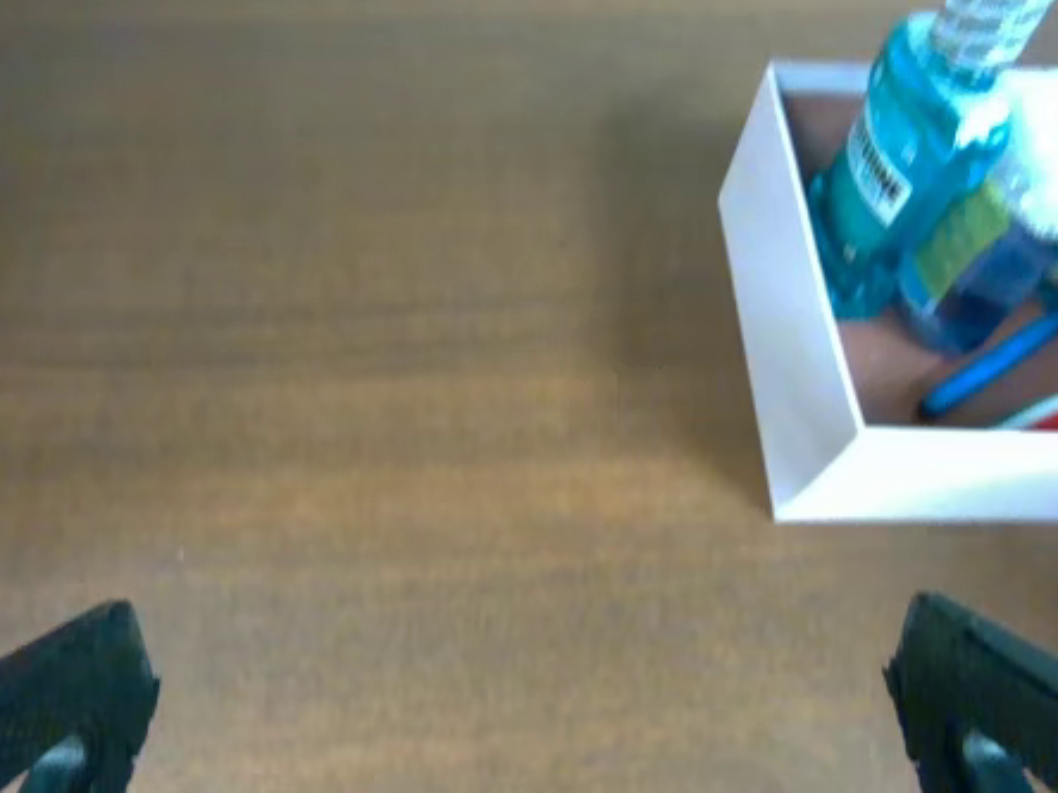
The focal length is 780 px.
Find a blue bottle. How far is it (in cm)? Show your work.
Pixel: (925, 141)
Endpoints: (869, 93), (998, 160)
Size in pixels = √((998 − 869)² + (160 − 93)²) = 145 px
Actual size ≈ 5.7 cm
Depth = focal length × actual size / size in pixels = 780 × 5.7 / 145 = 30.7 cm
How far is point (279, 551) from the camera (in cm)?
32.7
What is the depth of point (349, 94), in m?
0.470
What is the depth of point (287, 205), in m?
0.423
